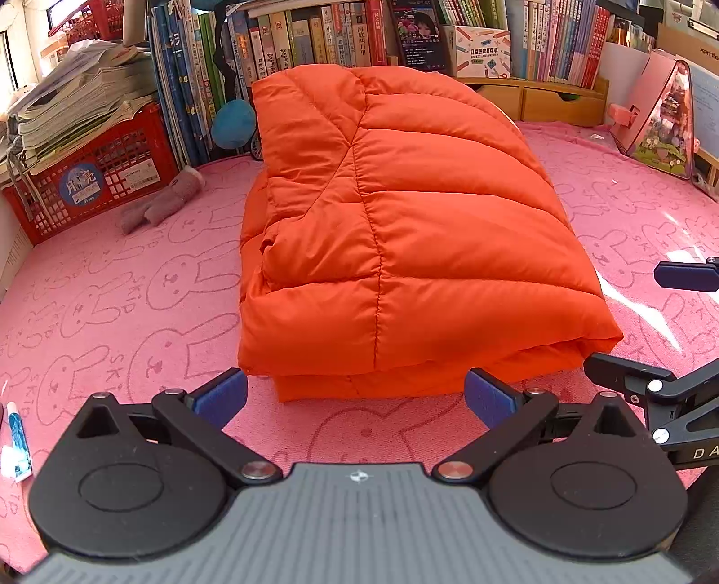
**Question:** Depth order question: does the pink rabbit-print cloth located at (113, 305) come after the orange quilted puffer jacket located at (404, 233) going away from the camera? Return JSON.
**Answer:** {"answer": true}

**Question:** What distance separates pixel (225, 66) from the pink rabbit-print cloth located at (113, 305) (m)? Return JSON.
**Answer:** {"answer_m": 0.362}

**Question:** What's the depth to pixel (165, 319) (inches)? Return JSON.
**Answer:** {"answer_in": 10.0}

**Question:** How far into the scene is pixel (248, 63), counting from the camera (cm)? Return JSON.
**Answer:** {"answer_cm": 40.6}

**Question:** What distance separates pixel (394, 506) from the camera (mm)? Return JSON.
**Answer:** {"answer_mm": 49}

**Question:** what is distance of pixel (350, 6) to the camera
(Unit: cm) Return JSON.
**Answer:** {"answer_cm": 37.9}

